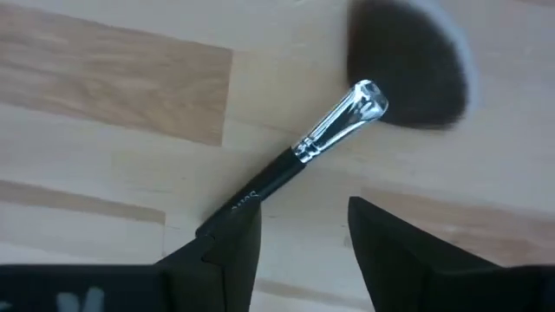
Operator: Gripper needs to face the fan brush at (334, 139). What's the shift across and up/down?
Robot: 14 mm to the right; 20 mm up
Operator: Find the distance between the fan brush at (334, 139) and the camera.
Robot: 123 mm
